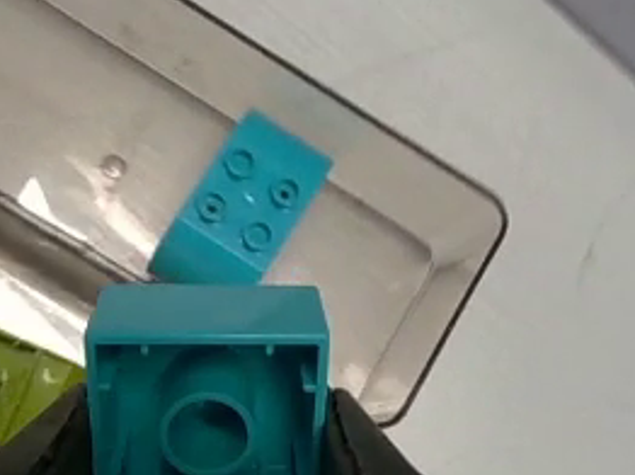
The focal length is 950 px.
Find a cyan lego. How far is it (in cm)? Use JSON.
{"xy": [207, 376], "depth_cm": 13.2}
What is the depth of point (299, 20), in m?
0.34
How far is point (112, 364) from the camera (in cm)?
13.2
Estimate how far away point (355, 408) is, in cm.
13.5
